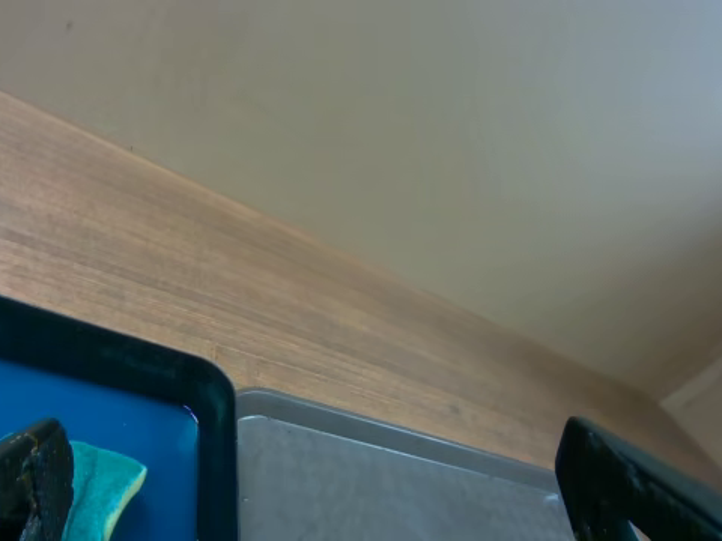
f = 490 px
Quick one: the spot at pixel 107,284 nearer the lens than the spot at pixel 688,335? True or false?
true
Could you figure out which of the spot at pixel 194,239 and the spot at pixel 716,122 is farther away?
spot at pixel 716,122
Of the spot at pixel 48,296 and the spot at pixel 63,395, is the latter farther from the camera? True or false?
false
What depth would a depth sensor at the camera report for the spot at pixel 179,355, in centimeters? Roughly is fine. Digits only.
28
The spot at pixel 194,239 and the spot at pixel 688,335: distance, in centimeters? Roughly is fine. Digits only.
91
